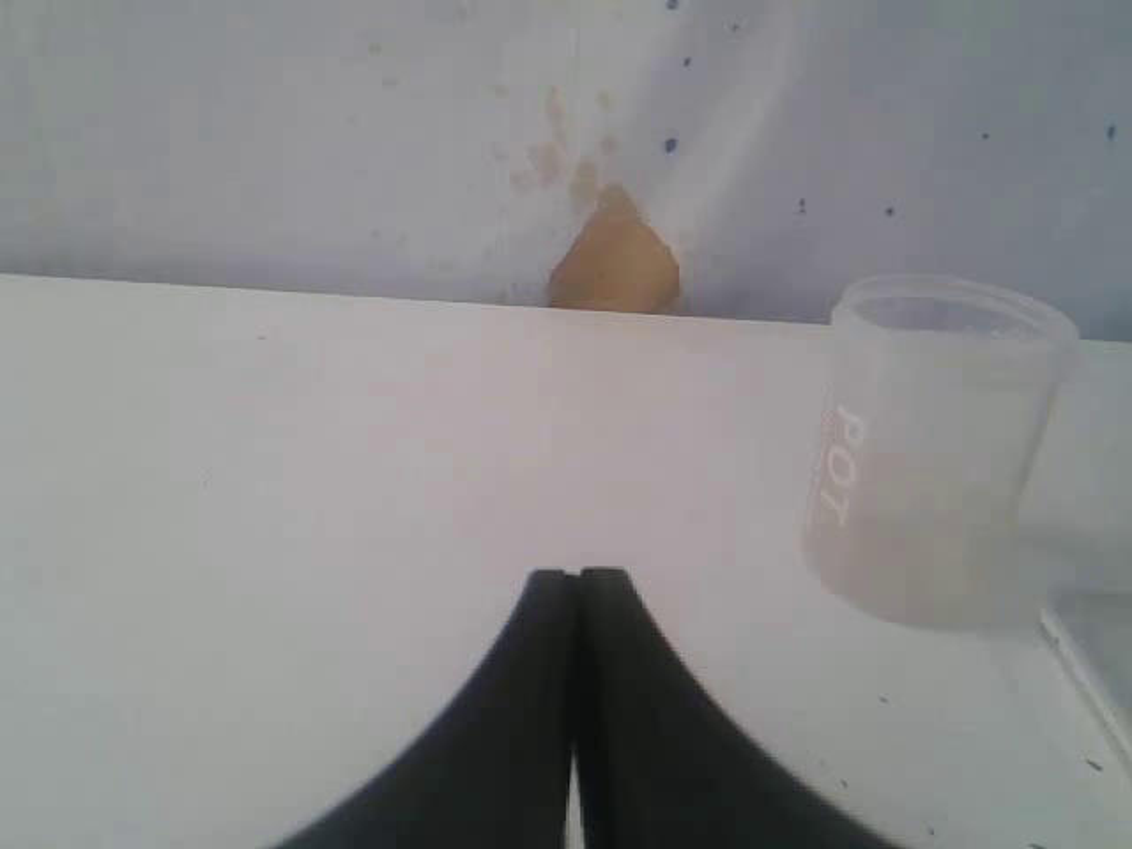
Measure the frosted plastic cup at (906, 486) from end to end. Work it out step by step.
True size ≈ 15.2 cm
Endpoints: (867, 611), (970, 284)
Size in pixels = √((970 - 867)² + (611 - 284)²) = 343 px
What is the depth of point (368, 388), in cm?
54.9
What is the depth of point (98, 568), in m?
0.40
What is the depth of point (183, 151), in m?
0.65
